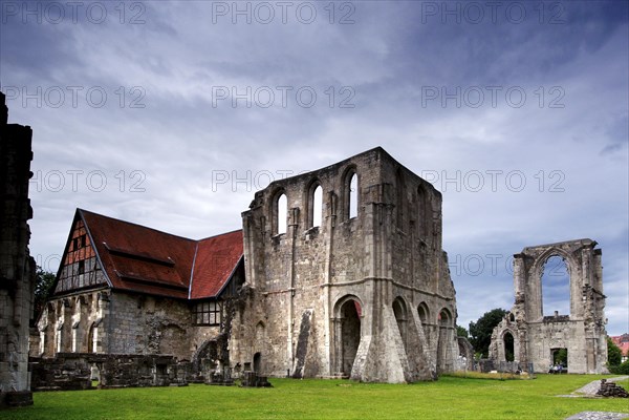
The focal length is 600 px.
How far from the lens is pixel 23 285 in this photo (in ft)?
52.2

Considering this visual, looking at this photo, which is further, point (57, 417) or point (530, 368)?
point (530, 368)

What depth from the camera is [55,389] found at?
22031 mm

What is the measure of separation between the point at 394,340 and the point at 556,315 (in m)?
29.4

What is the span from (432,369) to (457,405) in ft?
57.4

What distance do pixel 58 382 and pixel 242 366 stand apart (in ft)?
44.3

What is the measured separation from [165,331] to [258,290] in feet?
20.4

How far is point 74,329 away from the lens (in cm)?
3497

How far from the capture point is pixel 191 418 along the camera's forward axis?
12.8 metres

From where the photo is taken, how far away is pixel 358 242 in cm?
3253

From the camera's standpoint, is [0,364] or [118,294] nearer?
[0,364]

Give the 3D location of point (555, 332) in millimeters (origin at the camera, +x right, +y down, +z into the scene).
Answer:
(21135, 10728, 52719)

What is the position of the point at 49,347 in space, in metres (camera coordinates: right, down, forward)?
(-16.54, 8.55, 37.50)

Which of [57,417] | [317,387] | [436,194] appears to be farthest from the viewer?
[436,194]

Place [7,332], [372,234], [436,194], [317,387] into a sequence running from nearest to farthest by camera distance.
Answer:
[7,332], [317,387], [372,234], [436,194]

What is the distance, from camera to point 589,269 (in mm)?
51562

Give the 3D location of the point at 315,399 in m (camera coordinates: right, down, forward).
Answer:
(0.02, 5.82, 18.47)

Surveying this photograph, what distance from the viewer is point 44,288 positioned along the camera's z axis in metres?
50.2

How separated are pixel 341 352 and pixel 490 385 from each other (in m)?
8.16

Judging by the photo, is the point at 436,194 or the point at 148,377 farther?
the point at 436,194

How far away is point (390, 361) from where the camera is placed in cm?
2941

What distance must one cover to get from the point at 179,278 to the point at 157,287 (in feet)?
8.27

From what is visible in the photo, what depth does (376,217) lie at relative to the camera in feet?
103
